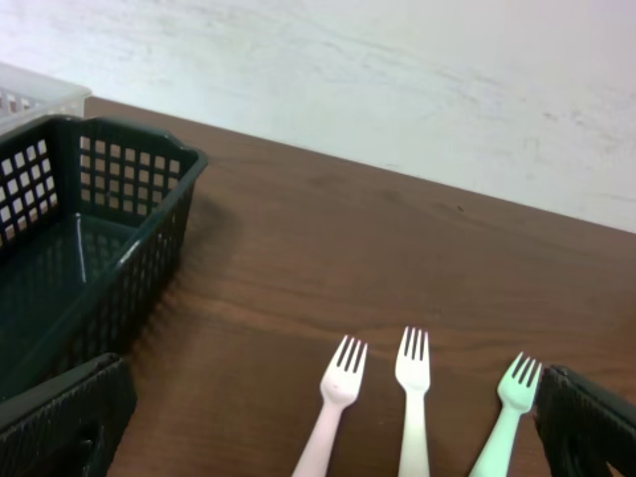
Operator: i need the depth for pixel (517,277)
Answer in millimeters.
Robot: 455
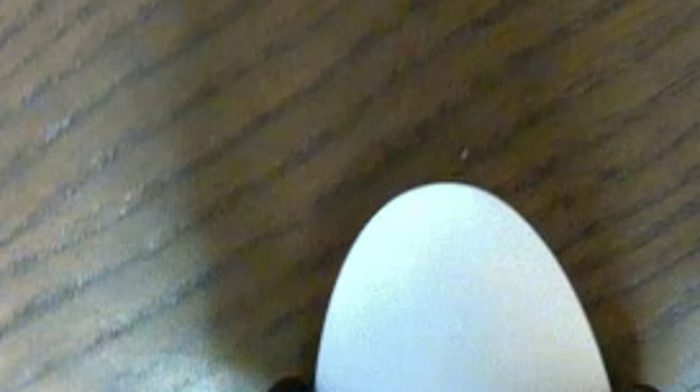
Operator: i need the depth for pixel (352,260)
Answer in millimeters.
Robot: 93
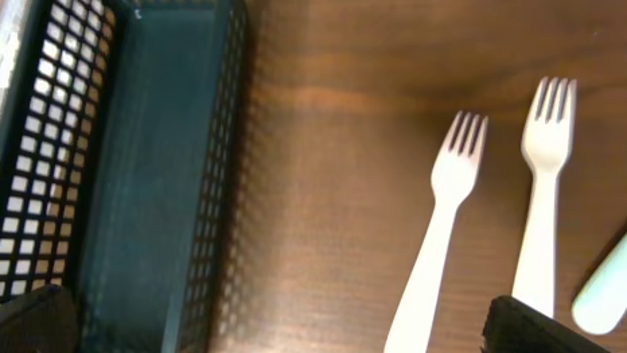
Operator: i need the depth for pixel (151,138)
Answer in millimeters.
Robot: 307
